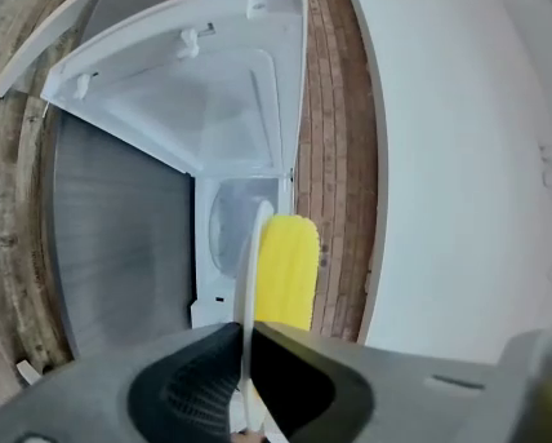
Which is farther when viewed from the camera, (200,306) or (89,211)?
(200,306)

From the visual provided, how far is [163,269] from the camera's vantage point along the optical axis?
1.158 feet

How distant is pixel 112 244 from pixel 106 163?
0.120 m

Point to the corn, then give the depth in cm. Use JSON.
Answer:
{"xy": [286, 271], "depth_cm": 14.2}

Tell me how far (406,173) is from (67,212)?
3.406ft

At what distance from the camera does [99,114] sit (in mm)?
151

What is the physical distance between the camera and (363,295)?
37.38 inches

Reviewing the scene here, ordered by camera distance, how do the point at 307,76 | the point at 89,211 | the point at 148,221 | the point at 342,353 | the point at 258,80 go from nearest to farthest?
the point at 342,353, the point at 258,80, the point at 89,211, the point at 148,221, the point at 307,76

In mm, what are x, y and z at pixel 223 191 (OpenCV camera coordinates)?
(-138, -81, 503)

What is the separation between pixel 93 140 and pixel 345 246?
977mm

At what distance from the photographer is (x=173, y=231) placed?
1.284 feet

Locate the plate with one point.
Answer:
(250, 278)

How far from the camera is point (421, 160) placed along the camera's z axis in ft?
2.508

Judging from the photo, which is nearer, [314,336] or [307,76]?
[314,336]

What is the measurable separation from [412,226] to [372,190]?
24.8cm

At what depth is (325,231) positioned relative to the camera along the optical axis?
938 millimetres

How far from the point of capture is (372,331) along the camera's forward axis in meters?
0.827

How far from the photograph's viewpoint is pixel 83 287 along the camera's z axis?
0.170 metres

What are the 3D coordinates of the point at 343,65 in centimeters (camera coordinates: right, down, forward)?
(37.9, -82.0, 87.3)
